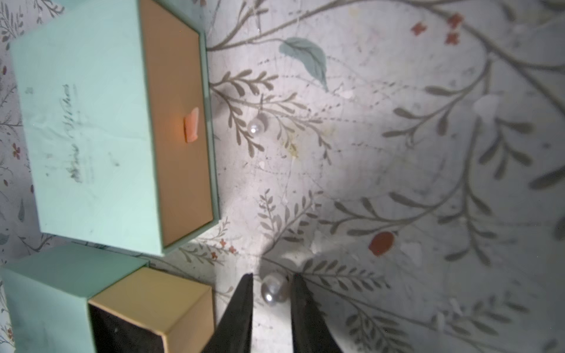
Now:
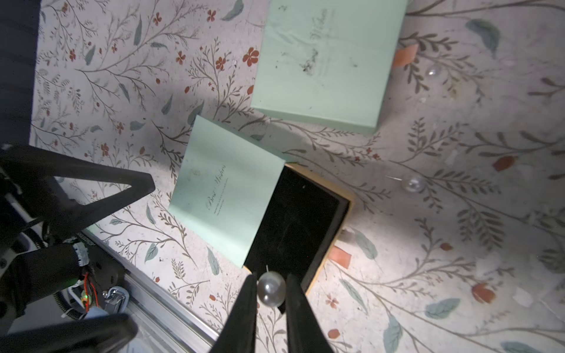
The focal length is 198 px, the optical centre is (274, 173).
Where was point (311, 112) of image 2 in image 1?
[93, 237]
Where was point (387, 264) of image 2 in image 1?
out of view
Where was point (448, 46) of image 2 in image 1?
[268, 84]
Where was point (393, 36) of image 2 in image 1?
[141, 112]
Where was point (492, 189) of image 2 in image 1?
[378, 282]
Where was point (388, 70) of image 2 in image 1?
[151, 167]
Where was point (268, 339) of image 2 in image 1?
out of view
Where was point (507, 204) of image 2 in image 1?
[402, 302]
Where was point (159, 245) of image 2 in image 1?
out of view
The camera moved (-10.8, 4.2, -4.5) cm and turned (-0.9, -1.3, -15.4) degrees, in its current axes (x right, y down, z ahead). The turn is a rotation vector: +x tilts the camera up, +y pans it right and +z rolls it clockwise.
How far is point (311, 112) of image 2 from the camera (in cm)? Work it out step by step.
Same point in image 1: (93, 237)
Lens distortion: small
Without the rotation = (93, 237) rotated by (0.9, 1.3, 15.4) degrees = (92, 184)
Disparity in x = 92 − 311 = -219 px
Pixels from centre = 92 − 274 = -182 px
Depth = (focal length × move right − pixels from centre × move ahead) ÷ disparity = (198 × (-10.8) − (-182) × (-4.5)) ÷ (-219) = (-2138.4 − 819) ÷ (-219) = -2957.4 ÷ (-219) = 13.5 cm
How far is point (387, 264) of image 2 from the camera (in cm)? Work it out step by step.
Same point in image 1: out of view, so can't triangulate
Depth ≈ 15.2 cm
